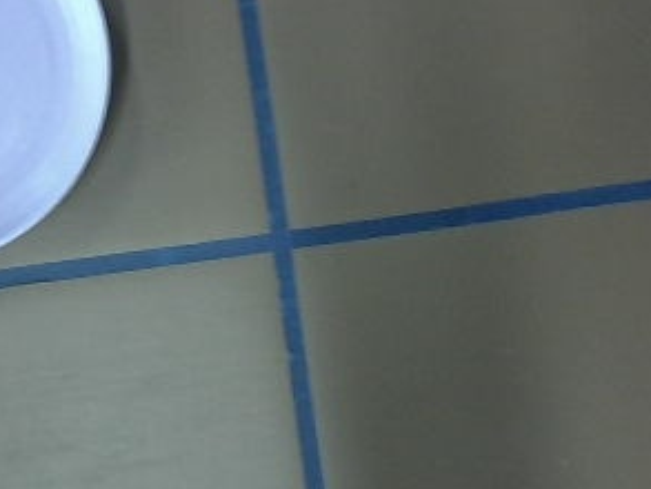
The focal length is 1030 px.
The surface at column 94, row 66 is 17 mm above the table.
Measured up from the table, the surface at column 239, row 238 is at 0 mm.
